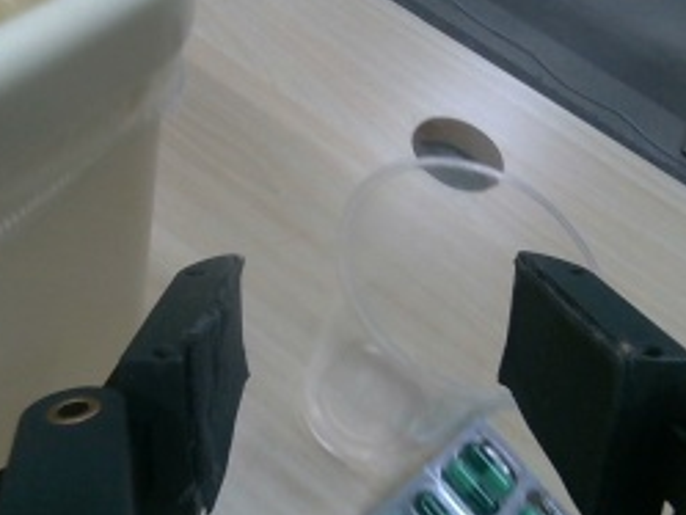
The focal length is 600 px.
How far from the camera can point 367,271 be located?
9.98 inches

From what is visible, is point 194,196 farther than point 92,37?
Yes

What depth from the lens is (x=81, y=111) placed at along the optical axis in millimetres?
91

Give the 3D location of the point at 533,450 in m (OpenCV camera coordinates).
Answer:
(0.072, 0.074, 0.230)

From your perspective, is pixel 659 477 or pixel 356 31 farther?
pixel 356 31

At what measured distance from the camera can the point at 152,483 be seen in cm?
7.3

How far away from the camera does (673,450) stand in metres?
0.073

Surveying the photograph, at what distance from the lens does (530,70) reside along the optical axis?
1.507 m

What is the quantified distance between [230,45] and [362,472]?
219mm

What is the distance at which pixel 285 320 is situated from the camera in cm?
23.1

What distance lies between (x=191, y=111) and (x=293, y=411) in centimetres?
14.7

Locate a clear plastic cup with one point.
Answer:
(400,340)

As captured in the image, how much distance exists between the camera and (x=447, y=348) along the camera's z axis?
244mm

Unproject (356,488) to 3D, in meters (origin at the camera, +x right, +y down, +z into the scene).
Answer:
(0.004, 0.079, 0.205)

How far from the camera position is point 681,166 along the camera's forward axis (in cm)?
146.0

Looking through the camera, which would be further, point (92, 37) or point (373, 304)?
point (373, 304)

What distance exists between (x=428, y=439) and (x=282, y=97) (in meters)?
0.176

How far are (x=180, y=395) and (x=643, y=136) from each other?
163.5 cm
